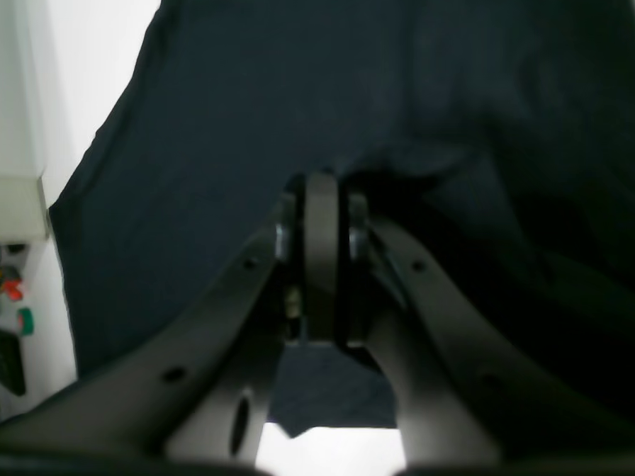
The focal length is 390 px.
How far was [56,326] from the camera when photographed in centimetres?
65.1

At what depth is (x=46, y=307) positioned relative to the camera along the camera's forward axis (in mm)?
687

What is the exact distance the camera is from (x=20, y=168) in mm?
613

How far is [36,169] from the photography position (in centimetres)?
62.5

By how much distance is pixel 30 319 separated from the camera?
76.2 cm

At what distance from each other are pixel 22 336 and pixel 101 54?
2.141ft

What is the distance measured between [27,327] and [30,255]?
0.153 m

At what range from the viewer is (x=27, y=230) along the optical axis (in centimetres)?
62.2

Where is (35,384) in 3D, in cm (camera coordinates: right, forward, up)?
(-56.0, 78.6, -29.1)

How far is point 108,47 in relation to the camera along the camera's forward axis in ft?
1.428

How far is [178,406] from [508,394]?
47 millimetres

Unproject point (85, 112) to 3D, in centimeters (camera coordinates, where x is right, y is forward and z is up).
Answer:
(-28.8, 49.3, 15.6)

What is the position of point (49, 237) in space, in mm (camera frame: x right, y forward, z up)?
(-432, 641, 0)

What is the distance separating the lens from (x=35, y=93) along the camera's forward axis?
607 mm

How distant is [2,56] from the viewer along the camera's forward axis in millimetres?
598
